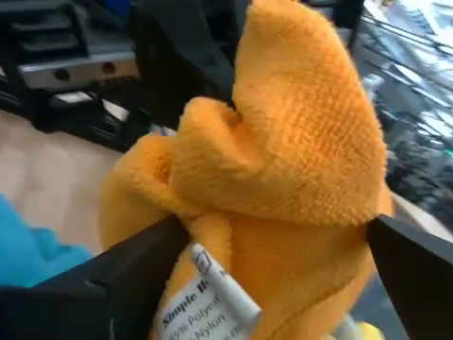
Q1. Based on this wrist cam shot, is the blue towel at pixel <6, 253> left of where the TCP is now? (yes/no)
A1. yes

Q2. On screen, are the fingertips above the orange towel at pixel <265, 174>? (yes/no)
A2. No.

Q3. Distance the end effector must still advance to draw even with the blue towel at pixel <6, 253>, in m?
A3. The blue towel at pixel <6, 253>: 0.12 m.

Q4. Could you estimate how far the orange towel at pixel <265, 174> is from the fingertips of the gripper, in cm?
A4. Around 3 cm to the orange towel at pixel <265, 174>.

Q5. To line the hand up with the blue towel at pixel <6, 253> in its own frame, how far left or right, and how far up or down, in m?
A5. In the gripper's frame, pointing the fingers straight at the blue towel at pixel <6, 253> calls for a shift of 0.22 m to the left and 0.10 m down.

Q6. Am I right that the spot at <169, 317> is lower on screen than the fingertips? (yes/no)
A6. Yes.

